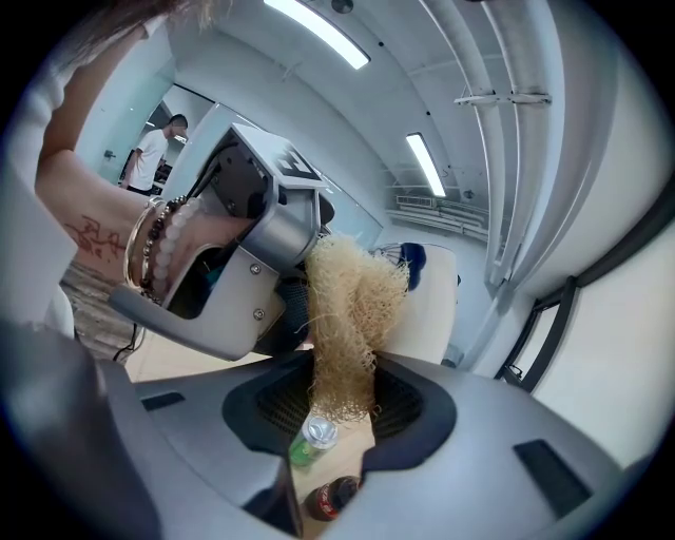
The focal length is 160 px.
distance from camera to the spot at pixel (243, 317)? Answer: ~8.2 centimeters.
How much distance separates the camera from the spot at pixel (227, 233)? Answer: ~9.1 centimeters.
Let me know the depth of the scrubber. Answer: ~7.5 centimeters.
